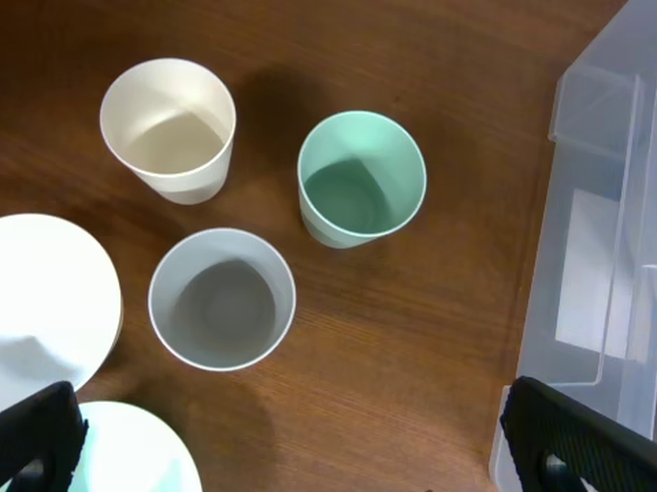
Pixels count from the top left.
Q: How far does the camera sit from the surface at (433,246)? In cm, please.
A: 35.1 cm.
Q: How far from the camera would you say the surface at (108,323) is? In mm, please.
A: 289 mm.
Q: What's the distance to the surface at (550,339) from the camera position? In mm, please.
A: 343 mm.
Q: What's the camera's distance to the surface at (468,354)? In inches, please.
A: 13.2 in.
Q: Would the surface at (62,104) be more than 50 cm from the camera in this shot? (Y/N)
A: N.
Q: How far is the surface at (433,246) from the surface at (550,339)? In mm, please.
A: 111 mm.
